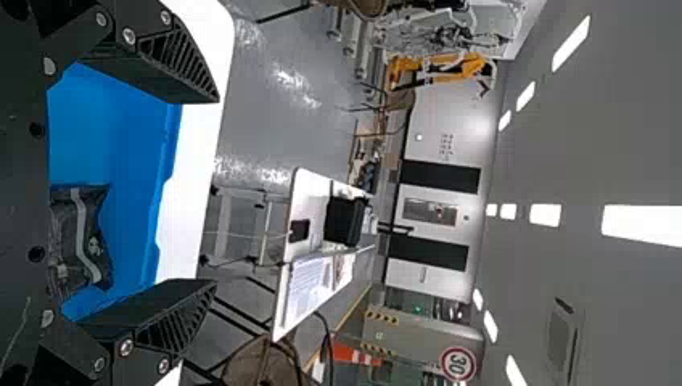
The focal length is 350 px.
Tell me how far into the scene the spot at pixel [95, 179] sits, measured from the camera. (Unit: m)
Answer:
0.40
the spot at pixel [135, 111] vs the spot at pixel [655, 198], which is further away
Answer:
spot at pixel [655, 198]
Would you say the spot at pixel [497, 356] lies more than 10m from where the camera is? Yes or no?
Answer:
No.
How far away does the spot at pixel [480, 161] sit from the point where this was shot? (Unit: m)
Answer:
8.46
